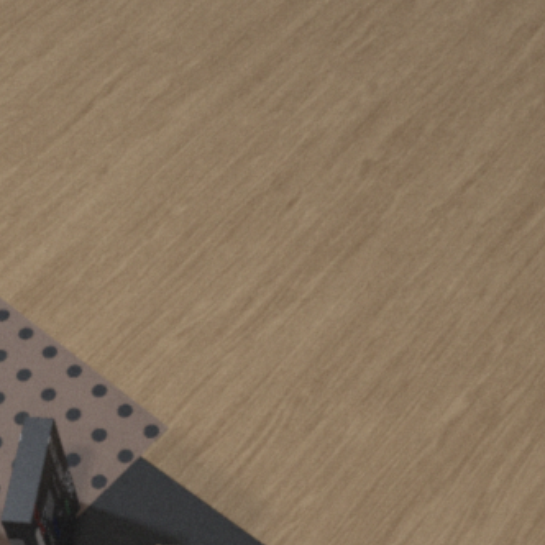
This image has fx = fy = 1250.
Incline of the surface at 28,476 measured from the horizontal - 0 degrees
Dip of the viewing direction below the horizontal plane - 53 degrees
